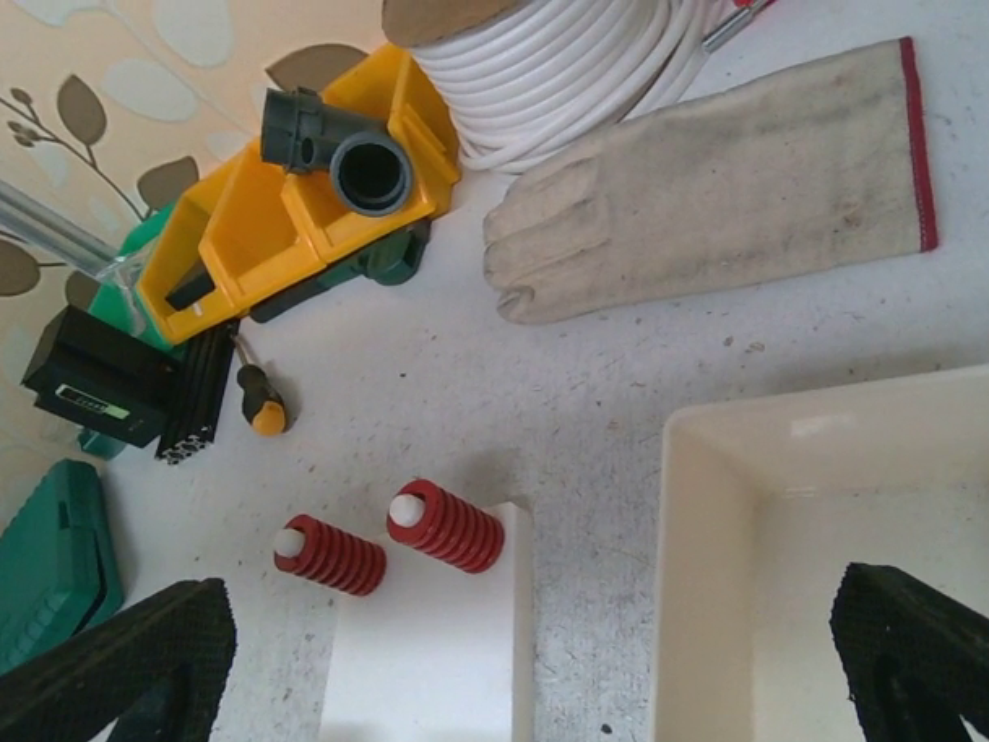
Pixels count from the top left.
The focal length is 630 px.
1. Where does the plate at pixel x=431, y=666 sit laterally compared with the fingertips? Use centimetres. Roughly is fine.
4cm to the left
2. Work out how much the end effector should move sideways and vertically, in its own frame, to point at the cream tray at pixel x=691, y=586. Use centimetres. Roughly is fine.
5cm to the right and 8cm down
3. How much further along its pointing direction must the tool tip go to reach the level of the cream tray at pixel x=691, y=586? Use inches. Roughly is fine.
3in
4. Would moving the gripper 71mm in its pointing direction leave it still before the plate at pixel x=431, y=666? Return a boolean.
true
